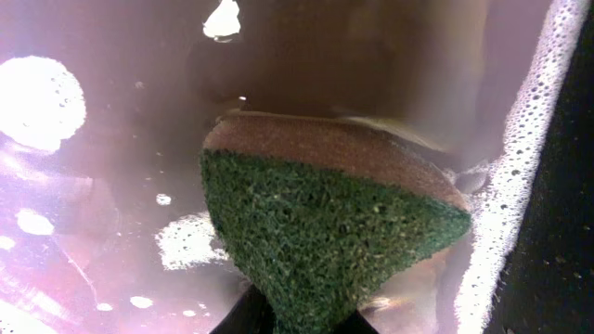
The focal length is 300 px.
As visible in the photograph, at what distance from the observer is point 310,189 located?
0.201 ft

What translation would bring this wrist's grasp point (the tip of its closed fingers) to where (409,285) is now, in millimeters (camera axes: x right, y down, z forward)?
(37, 3, 0)

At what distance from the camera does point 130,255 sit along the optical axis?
0.295ft

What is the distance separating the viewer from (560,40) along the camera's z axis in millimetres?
59

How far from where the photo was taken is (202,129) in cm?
6.9

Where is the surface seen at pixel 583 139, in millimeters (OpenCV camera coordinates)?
(58, -5, 60)

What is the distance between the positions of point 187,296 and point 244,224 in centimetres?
5.1

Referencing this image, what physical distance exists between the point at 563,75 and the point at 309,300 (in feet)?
0.234

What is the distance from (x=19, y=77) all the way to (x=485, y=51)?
0.317 ft

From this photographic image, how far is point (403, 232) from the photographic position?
6.4cm

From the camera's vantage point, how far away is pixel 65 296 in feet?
0.330

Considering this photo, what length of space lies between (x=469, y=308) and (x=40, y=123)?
0.435 feet

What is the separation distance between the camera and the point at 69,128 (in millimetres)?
69

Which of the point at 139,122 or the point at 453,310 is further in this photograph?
the point at 453,310

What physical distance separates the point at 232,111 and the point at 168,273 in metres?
0.059

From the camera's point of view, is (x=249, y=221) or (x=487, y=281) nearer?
(x=249, y=221)

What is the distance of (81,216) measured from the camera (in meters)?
0.082

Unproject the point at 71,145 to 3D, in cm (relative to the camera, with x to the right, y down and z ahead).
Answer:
(-5.3, -0.5, 7.1)

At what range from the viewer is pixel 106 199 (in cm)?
7.9

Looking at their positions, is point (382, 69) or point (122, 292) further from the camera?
point (122, 292)

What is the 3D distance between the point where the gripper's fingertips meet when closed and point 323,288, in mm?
31

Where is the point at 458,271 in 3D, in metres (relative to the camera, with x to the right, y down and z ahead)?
(0.050, 0.032, 0.091)

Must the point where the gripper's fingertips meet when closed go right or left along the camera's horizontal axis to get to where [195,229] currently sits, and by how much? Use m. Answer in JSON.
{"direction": "left", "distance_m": 0.028}
